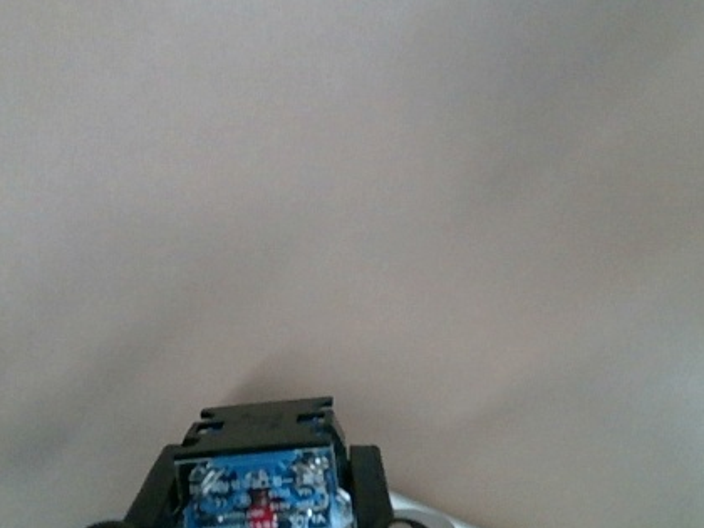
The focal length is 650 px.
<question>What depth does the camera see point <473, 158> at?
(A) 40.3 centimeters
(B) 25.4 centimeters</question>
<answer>A</answer>
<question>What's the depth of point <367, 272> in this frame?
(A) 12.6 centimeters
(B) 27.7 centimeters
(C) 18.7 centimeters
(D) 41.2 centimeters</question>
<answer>D</answer>
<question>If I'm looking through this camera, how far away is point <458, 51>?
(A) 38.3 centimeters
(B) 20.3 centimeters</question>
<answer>A</answer>
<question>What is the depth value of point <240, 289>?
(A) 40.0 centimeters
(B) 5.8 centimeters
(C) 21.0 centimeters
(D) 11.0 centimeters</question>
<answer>A</answer>
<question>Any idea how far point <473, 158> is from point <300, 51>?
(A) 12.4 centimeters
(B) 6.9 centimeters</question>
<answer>A</answer>
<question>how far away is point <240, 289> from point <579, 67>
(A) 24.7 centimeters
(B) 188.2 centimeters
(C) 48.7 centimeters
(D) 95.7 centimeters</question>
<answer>A</answer>
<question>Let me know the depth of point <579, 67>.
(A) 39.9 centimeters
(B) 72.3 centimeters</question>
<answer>A</answer>
